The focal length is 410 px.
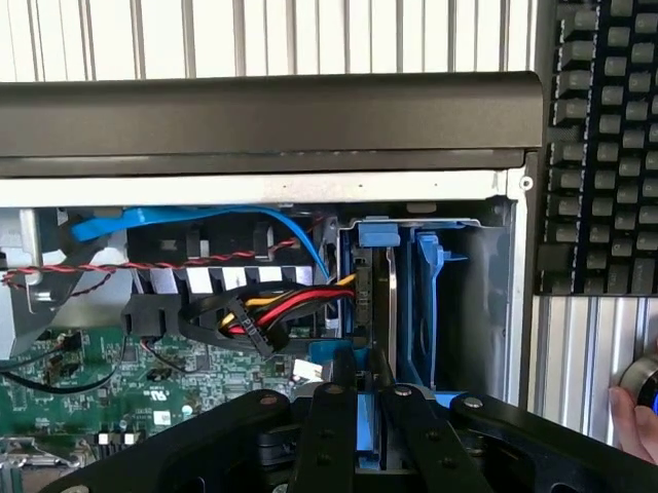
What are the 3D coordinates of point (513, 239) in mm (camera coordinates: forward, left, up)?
(157, -72, 4)

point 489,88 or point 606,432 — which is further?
point 606,432

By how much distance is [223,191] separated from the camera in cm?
15.2

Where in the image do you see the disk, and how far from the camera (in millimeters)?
(376, 307), 176 millimeters

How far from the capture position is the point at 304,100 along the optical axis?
147mm

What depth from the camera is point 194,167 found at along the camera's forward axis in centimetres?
15.1

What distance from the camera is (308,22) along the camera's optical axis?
31.3cm

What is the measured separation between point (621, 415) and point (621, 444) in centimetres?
3.8

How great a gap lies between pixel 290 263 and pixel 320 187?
0.081 metres

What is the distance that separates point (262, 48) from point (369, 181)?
0.223 meters

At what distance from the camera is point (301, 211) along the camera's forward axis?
0.599 feet

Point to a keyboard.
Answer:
(602,144)

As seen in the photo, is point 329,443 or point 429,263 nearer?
point 329,443

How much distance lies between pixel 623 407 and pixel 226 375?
0.324 metres

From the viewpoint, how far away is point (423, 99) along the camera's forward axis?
0.147 metres

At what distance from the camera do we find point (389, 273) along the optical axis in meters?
0.174

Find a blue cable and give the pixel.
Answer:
[185, 214]

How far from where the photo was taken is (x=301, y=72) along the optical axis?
0.318 m

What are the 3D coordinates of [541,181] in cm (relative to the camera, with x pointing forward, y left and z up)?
(30.5, -16.1, 5.3)

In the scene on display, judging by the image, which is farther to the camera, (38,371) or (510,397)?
(38,371)
